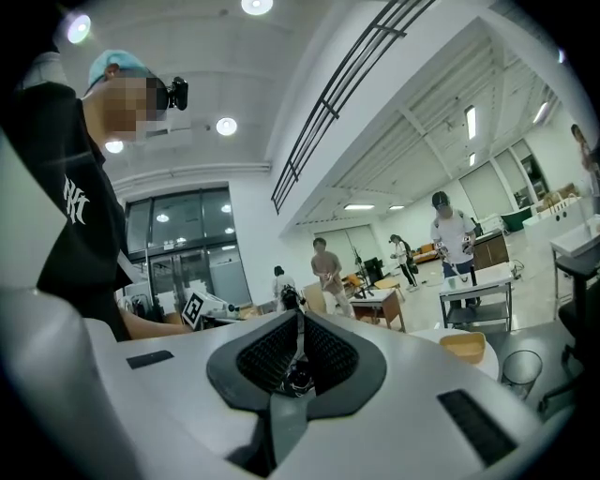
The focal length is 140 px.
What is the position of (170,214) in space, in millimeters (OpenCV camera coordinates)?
(-3721, -843, 3135)

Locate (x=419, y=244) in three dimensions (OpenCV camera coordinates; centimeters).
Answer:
(489.8, 1.4, 489.7)

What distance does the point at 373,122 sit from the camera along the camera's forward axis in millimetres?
1153

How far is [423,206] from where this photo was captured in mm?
4545

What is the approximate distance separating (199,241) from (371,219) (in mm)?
6710

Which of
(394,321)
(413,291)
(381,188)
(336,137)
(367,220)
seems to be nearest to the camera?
(336,137)

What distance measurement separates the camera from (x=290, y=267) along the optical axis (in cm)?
390.7

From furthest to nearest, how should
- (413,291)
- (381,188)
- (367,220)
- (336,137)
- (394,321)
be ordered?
(367,220)
(381,188)
(413,291)
(394,321)
(336,137)

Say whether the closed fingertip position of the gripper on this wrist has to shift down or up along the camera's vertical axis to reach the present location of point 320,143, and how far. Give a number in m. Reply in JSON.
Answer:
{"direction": "up", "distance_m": 1.604}

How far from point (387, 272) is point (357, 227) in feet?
7.51

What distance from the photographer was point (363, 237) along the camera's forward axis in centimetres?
564.8

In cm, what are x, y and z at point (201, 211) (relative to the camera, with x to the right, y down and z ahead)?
(-289.1, -93.7, 354.7)

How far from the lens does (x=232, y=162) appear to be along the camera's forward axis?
146.99 inches

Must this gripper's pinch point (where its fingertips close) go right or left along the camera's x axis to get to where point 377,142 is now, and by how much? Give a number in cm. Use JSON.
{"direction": "right", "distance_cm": 117.9}

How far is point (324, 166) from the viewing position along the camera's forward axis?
1904mm

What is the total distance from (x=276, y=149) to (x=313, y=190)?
101.99 inches

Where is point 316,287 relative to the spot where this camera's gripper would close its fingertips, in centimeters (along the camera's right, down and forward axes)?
(44.1, 120.7, 388.9)

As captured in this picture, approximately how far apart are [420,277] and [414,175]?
2933mm

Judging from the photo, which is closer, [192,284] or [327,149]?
[327,149]

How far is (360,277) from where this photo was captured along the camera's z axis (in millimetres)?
4799

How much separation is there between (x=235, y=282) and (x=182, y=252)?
5.371 feet

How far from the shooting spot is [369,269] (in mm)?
4915

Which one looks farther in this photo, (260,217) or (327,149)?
(260,217)

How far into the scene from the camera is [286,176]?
3255 mm

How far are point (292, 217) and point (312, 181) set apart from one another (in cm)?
104.8

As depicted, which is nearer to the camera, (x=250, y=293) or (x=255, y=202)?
(x=250, y=293)

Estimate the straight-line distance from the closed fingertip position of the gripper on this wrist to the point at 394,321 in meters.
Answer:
2.62
